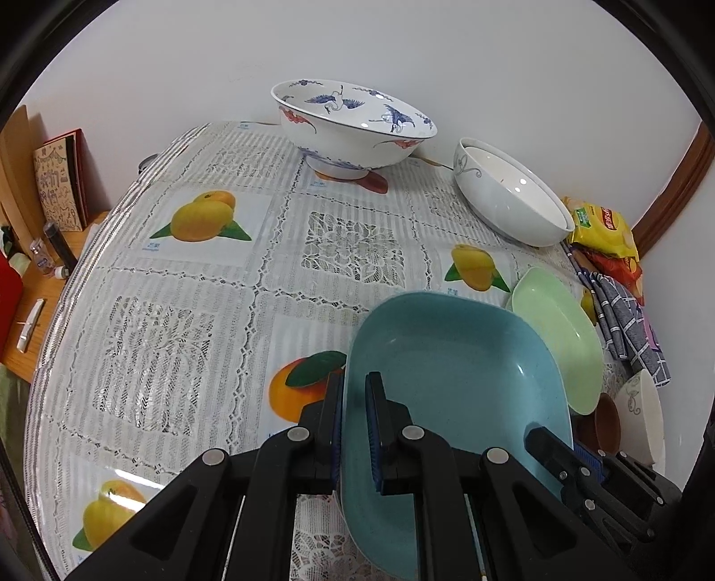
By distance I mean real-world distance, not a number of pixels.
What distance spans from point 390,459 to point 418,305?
0.326 ft

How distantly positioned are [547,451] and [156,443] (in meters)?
0.218

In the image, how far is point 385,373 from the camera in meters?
0.142

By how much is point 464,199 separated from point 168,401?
15.38 inches

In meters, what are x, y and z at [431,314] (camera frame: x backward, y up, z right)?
(-0.157, -0.002, 0.046)

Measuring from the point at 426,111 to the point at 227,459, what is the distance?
436 mm

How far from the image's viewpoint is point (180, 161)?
231 mm

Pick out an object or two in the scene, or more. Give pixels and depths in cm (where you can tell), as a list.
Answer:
- fruit-print tablecloth (178, 286): 16.1 cm
- blue-and-white crane-pattern bowl (352, 125)
- small white bowl (639, 415)
- blue plate (452, 384): 14.7 cm
- yellow snack bag (603, 228)
- small brown dish (605, 423)

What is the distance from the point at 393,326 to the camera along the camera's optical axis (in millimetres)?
151

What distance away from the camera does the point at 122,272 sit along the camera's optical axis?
15.2 centimetres

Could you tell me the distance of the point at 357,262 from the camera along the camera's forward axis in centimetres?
21.2

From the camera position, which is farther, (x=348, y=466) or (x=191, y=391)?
(x=191, y=391)

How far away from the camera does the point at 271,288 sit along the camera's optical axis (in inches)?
7.09

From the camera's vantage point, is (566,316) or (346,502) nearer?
(346,502)

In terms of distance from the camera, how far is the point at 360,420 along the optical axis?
12.3cm

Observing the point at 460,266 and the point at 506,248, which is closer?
the point at 460,266

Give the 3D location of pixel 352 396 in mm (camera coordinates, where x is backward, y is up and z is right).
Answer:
(-127, -40, 0)

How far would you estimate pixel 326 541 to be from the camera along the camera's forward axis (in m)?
0.108
